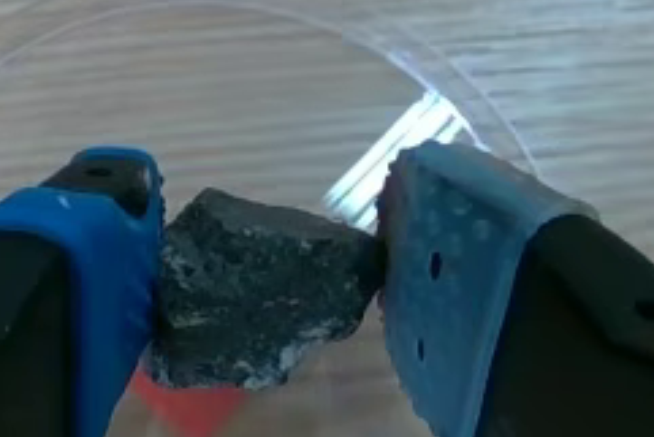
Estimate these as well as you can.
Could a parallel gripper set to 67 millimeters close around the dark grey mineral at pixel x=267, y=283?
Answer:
Yes.
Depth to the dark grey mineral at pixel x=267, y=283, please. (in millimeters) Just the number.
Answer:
141
